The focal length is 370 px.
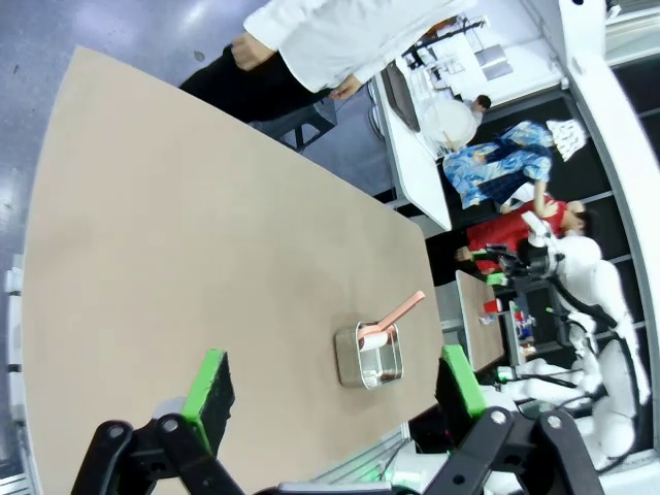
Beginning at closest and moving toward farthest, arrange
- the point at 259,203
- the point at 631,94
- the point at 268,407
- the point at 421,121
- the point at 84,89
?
the point at 84,89
the point at 268,407
the point at 259,203
the point at 421,121
the point at 631,94

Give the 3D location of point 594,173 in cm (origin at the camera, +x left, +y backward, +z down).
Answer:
(-338.3, -386.1, -101.2)

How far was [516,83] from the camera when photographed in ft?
13.051

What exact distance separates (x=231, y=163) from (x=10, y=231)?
0.829 meters

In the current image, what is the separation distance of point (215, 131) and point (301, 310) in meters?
0.326

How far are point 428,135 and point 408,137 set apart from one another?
1.484ft

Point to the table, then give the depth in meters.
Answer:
[156, 228], 0.425 meters

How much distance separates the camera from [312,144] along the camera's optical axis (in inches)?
95.22

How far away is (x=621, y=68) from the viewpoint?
3423mm

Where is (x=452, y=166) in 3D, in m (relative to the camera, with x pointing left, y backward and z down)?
(-0.738, -2.127, -0.519)

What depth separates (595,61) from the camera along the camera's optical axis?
3531 mm

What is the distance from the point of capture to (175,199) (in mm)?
460

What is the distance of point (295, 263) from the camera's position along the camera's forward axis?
64.3cm

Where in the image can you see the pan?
(368, 356)

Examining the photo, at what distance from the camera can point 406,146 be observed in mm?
1502

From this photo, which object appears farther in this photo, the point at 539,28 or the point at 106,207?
the point at 539,28

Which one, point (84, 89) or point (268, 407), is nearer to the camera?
point (84, 89)

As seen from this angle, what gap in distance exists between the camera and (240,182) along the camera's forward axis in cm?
57.5

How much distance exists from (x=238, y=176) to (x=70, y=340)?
0.363 metres
